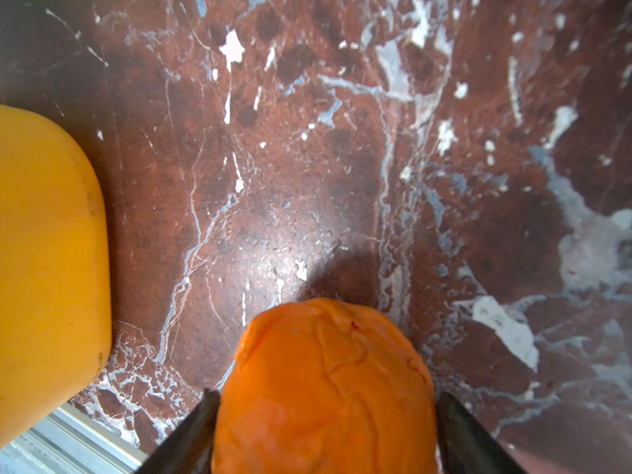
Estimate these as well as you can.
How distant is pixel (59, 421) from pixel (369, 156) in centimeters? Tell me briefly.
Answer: Approximately 29 centimeters.
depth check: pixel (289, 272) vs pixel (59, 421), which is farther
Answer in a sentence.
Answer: Pixel (59, 421) is further away.
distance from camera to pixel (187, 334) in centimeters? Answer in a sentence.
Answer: The depth is 15 centimeters.
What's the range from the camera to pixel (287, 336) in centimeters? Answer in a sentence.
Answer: The camera is 8 centimeters from pixel (287, 336).
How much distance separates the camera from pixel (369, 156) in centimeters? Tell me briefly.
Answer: Looks like 10 centimeters.
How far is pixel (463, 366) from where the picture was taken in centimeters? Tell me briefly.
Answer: Around 10 centimeters.
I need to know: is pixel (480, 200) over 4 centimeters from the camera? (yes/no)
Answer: Yes.
